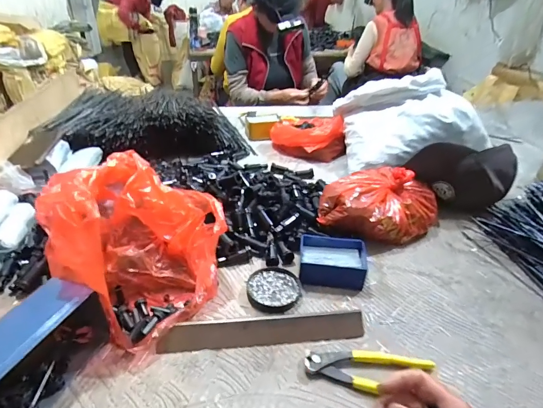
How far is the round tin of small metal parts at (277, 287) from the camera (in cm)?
55.2
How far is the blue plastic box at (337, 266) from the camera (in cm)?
58.7
